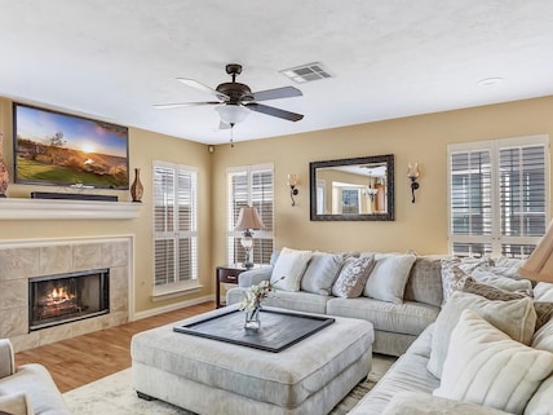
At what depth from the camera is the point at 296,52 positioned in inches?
116

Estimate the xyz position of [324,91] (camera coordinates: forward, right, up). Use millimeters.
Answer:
(3867, 464, 1138)

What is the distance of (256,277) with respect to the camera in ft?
15.8

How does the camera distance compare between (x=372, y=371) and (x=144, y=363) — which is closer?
(x=144, y=363)

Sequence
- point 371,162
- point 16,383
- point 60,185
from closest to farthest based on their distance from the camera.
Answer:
point 16,383 → point 60,185 → point 371,162

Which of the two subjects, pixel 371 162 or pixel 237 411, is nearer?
pixel 237 411

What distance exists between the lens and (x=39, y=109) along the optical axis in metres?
4.07

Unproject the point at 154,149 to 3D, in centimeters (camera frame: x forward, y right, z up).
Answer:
(547, -175, 83)

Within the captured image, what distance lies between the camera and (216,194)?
256 inches

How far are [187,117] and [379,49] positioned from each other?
2.51m

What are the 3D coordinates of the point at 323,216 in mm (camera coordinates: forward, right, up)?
(5537, 649, -128)

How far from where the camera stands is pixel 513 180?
4373 millimetres

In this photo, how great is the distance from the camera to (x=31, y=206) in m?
3.90

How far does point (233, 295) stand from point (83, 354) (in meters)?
1.71

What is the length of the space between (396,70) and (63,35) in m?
2.58

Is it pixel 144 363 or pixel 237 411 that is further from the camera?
pixel 144 363

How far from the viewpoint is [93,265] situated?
4603 millimetres

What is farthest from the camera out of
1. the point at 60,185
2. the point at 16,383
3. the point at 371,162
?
the point at 371,162

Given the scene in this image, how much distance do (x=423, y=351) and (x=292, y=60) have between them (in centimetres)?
227

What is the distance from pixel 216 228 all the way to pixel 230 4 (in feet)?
15.0

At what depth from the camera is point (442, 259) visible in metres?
4.15

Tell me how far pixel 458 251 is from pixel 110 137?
14.5 feet

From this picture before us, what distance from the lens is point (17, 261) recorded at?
388 centimetres
